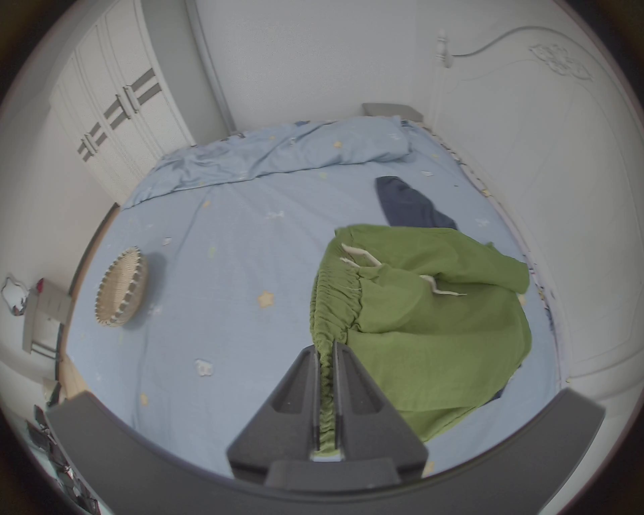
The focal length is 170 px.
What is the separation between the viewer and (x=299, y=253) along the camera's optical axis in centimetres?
39.7

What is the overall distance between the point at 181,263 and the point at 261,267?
0.263 metres

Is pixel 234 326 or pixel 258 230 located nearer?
pixel 234 326

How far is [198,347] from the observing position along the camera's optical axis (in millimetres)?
299

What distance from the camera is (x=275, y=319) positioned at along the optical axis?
1.062ft

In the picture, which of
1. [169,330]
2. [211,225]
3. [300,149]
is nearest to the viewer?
[169,330]

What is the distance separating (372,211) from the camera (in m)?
0.445

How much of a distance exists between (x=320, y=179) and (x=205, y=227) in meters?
0.398

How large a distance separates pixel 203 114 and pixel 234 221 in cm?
123.2

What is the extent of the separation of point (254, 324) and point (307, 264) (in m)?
0.168

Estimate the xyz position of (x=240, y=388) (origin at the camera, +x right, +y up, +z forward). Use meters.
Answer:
(-0.149, -0.240, 0.257)

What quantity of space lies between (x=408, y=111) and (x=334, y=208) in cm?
120.5

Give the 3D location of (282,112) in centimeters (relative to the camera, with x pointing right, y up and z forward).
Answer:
(-32.2, 121.6, 117.3)

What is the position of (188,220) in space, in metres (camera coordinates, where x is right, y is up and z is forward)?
(-0.466, 0.132, 0.511)

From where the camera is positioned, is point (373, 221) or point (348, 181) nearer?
point (373, 221)

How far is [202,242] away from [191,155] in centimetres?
62.1

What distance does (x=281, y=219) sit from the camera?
1.505 feet

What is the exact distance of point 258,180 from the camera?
576mm

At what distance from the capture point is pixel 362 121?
631mm

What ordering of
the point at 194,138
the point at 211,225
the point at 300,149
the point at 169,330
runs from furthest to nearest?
the point at 194,138 → the point at 300,149 → the point at 211,225 → the point at 169,330

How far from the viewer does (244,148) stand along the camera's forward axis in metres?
0.625

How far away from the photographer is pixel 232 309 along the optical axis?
0.339m

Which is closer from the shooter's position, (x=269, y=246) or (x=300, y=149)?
(x=269, y=246)
